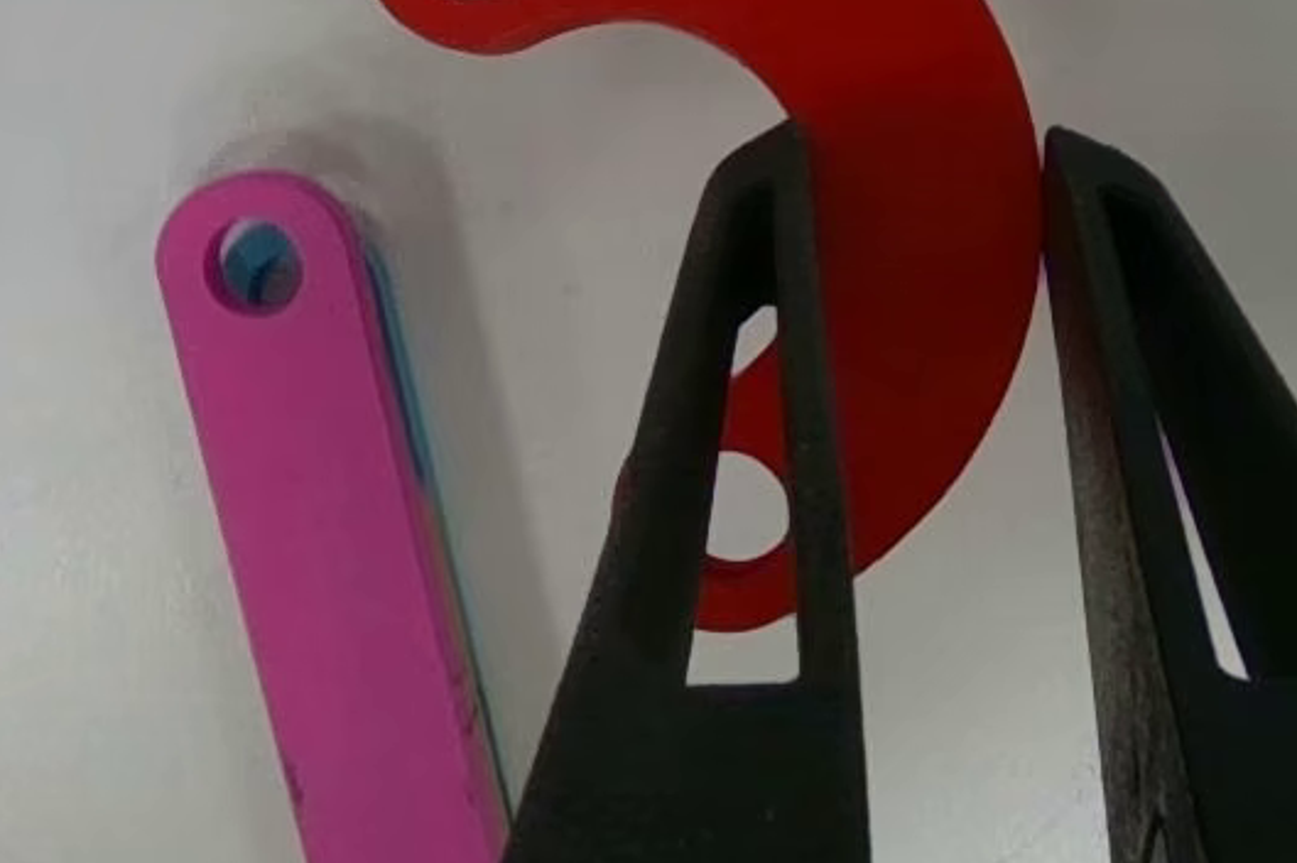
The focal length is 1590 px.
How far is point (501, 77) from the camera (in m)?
0.162
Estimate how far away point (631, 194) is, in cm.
16.4
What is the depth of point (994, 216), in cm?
12.7
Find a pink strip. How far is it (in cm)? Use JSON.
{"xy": [285, 366], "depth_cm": 15.7}
